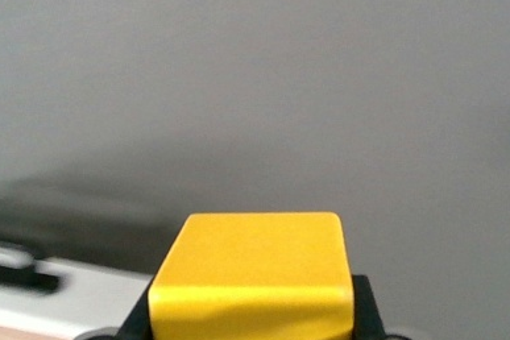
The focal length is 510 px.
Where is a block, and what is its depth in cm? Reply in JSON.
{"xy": [251, 297], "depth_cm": 11.6}
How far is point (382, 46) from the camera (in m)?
0.460
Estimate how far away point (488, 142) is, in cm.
47.7
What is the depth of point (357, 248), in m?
0.521
